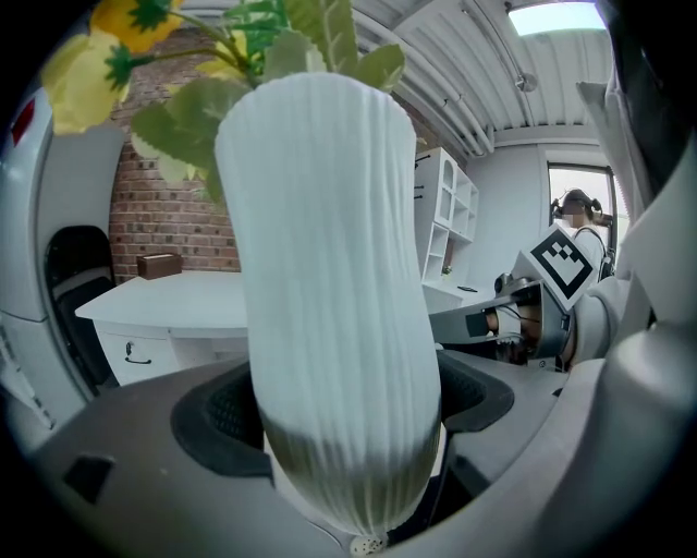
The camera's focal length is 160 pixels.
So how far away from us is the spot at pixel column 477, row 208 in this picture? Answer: Roughly 169 cm
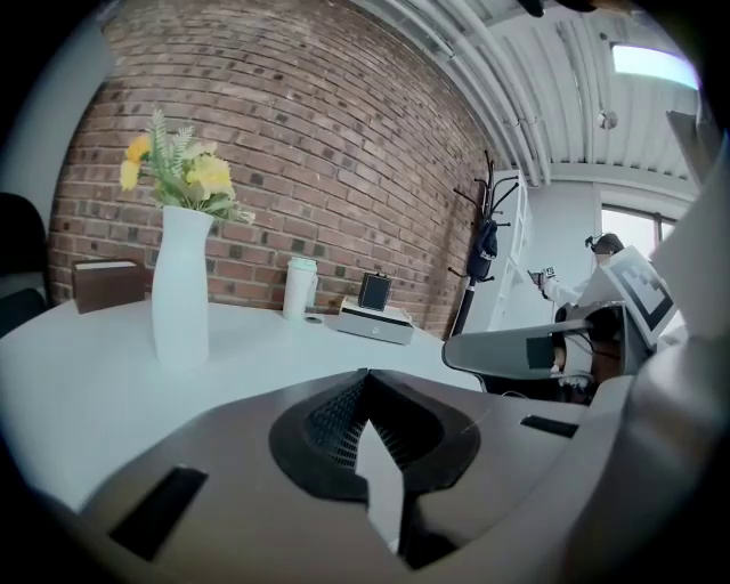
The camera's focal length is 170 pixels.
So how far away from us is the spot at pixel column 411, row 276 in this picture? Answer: Roughly 91 cm
